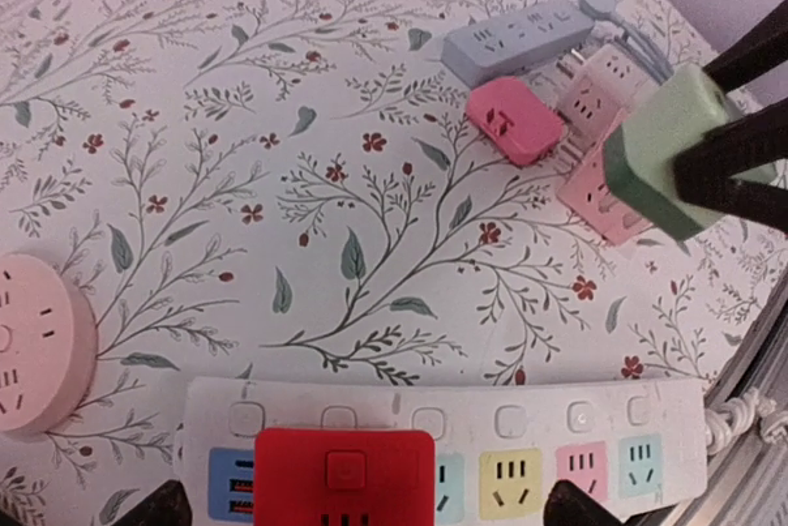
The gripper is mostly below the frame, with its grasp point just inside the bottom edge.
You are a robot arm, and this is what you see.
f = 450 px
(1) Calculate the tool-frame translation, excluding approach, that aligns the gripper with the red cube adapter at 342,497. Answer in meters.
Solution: 0.008 m left, then 0.030 m down
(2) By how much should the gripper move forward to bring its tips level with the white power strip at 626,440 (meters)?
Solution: 0.090 m
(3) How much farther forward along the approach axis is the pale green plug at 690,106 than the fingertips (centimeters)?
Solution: 4.0 cm
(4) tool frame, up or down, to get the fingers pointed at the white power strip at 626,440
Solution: down
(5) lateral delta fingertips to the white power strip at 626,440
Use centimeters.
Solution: 14.2 cm right
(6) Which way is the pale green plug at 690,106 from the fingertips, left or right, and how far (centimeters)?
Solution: 8.6 cm right
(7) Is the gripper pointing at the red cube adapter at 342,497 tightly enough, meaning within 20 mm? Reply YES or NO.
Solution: NO
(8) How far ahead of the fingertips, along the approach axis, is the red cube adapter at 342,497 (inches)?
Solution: 1.1 in
